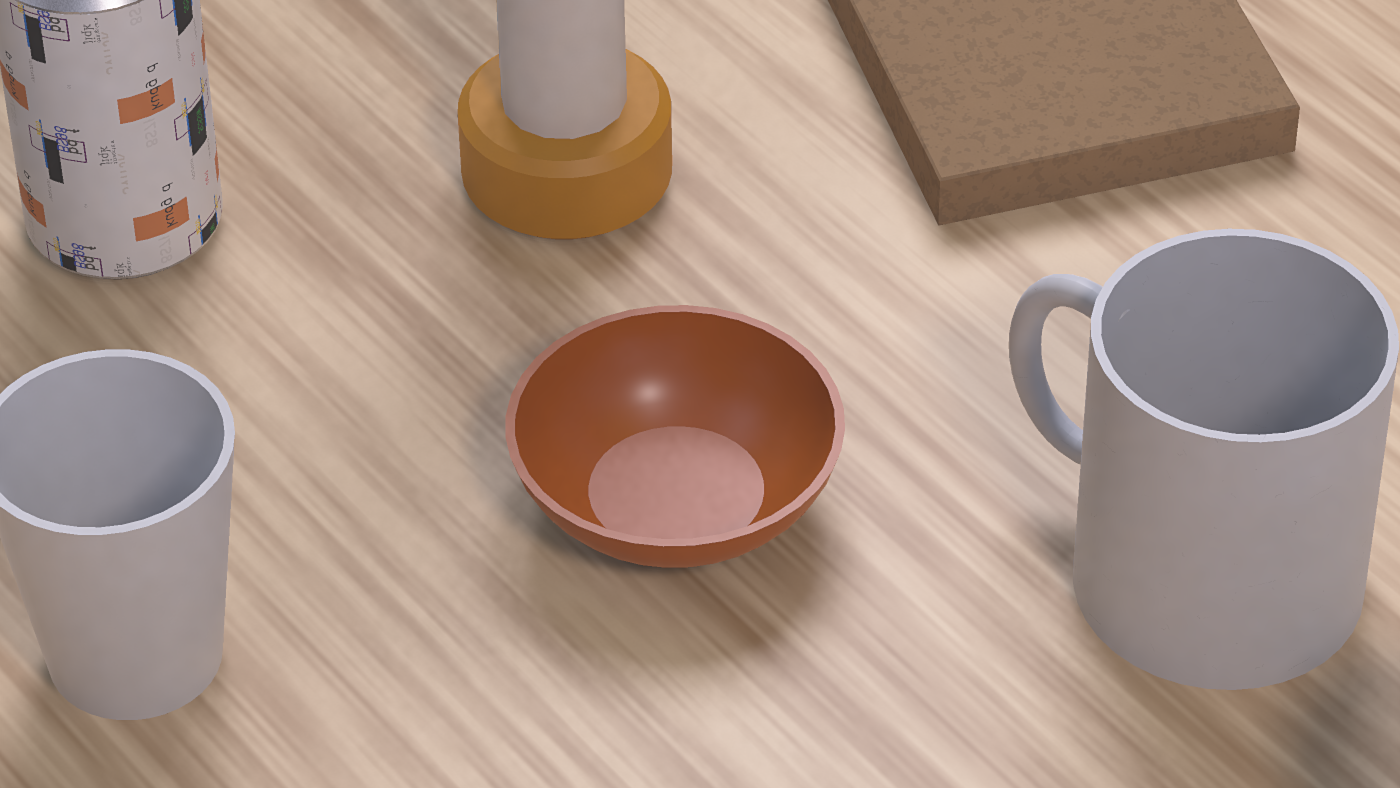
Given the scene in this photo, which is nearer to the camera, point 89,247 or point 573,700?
point 573,700

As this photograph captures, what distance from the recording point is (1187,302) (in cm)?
135.1

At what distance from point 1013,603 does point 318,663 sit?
213mm

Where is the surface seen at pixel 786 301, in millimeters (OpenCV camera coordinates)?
(28, -30, 1470)

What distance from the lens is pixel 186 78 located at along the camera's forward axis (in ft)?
4.709

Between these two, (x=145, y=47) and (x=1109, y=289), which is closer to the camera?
(x=1109, y=289)

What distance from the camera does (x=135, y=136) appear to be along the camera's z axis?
1434 millimetres

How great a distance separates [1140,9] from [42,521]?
46.2 cm

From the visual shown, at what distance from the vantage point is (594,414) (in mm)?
1418

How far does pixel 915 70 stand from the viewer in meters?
1.518

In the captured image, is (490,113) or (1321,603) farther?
(490,113)

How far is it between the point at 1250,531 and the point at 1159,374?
8.6cm

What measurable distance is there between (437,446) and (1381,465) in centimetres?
30.2

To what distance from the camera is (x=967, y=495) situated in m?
1.406

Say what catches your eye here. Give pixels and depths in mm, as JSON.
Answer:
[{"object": "cup", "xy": [133, 581], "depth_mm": 1290}]

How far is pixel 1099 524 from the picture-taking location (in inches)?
52.51

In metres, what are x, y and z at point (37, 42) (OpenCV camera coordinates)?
(-0.208, -0.110, 1.407)

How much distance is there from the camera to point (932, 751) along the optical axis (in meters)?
1.332
